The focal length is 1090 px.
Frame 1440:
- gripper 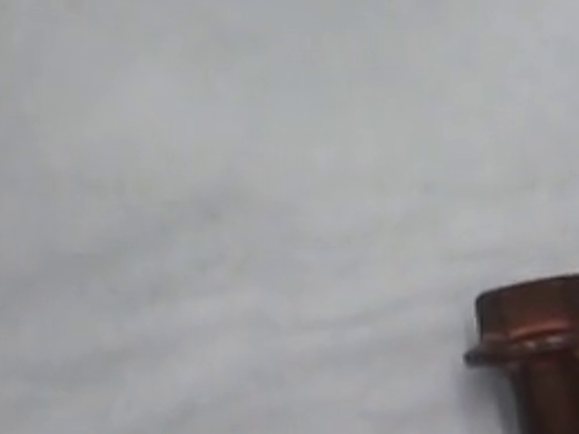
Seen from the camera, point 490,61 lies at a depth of 153 mm.
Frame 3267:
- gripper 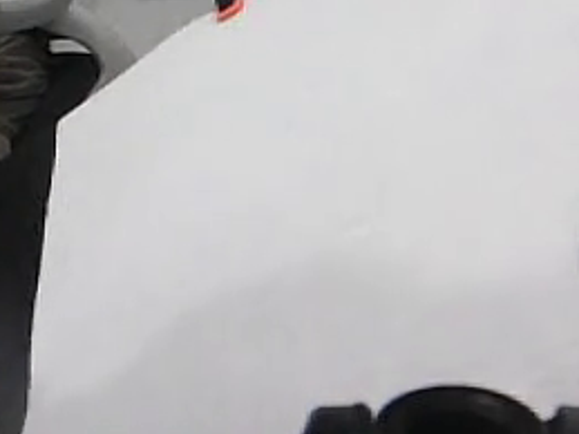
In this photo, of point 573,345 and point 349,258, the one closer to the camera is point 573,345.
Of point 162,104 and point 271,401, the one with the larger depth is point 162,104.
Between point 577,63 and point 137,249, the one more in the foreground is point 577,63.
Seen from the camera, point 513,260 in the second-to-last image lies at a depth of 148 mm.
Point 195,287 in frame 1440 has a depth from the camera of 149 mm.
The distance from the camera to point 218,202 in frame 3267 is 521 mm.
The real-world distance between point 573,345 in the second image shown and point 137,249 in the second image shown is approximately 267 mm.
